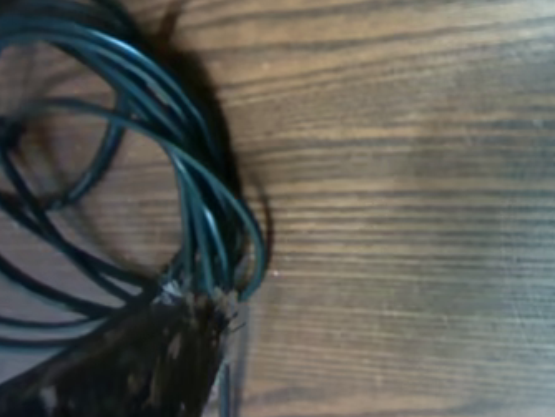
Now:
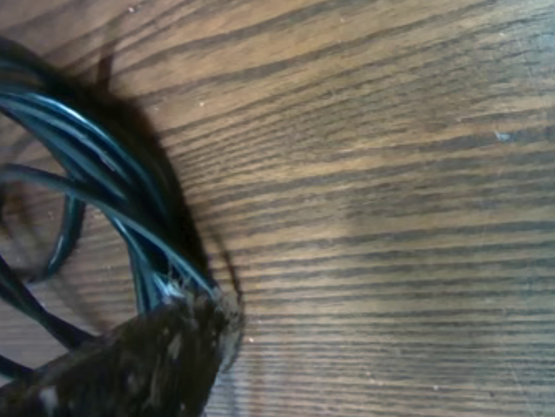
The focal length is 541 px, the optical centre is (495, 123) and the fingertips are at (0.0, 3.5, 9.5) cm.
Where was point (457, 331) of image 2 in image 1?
[472, 273]
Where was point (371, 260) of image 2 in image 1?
[405, 211]
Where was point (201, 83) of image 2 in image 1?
[269, 48]
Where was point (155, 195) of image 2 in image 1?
[208, 139]
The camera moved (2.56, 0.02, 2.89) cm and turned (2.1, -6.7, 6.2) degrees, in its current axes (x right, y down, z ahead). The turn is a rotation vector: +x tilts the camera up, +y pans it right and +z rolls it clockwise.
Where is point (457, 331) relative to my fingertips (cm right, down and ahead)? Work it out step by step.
In image 1: (472, 273)
Lens distortion: small
With the camera's turn undone = (472, 273) rotated by (-2.1, 6.7, -6.2) degrees = (553, 293)
Disparity in x = 553 - 457 = 96 px
Pixels from centre = 553 - 495 = 58 px
Depth = (focal length * move right - pixels from centre * move ahead) / disparity = (541 * 2.56 - 58 * 2.89) / 96 = (1384.96 - 167.62) / 96 = 1217.34 / 96 = 12.7 cm
Right of the camera = (x - centre x) * depth / focal length = (457 - 495) * 12.7 / 541 = -0.9 cm
Down from the camera = (y - centre y) * depth / focal length = (331 - 123) * 12.7 / 541 = 4.9 cm
From the fingertips = (right, down, depth) - fingertips = (-0.9, 4.9, 12.7) - (0.0, 3.5, 9.5) = (-0.9, 1.4, 3.2) cm
Would the fingertips close on that exact spot? no
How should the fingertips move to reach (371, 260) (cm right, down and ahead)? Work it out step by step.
In image 1: (405, 211)
Lens distortion: small
With the camera's turn undone = (405, 211) rotated by (-2.1, 6.7, -6.2) degrees = (480, 236)
Disparity in x = 480 - 371 = 109 px
Pixels from centre = 480 - 495 = -15 px
Depth = (focal length * move right - pixels from centre * move ahead) / disparity = (541 * 2.56 - (-15) * 2.89) / 109 = (1384.96 - (-43.35)) / 109 = 1428.31 / 109 = 13.1 cm
Right of the camera = (x - centre x) * depth / focal length = (371 - 495) * 13.1 / 541 = -3.0 cm
Down from the camera = (y - centre y) * depth / focal length = (260 - 123) * 13.1 / 541 = 3.3 cm
From the fingertips = (right, down, depth) - fingertips = (-3.0, 3.3, 13.1) - (0.0, 3.5, 9.5) = (-3.0, -0.2, 3.6) cm
Would the fingertips close on that exact spot? no
